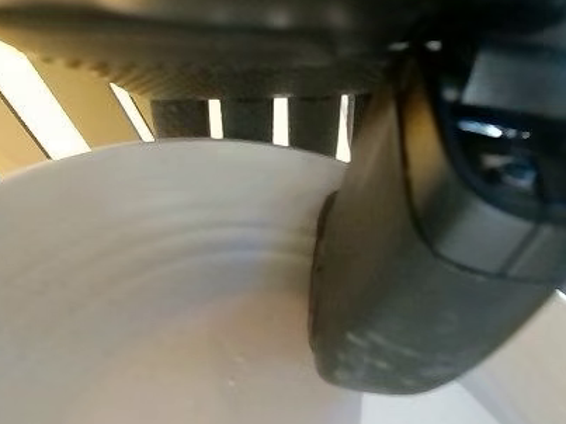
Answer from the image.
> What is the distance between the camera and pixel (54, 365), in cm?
Maybe 9 centimetres.
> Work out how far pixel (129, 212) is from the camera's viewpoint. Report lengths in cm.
8 centimetres.
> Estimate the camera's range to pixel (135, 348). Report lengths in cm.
Maybe 9 centimetres.
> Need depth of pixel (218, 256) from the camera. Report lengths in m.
Roughly 0.09 metres from the viewpoint.
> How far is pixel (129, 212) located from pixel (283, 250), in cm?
My estimate is 3 centimetres.
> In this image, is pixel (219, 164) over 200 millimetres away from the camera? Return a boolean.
False
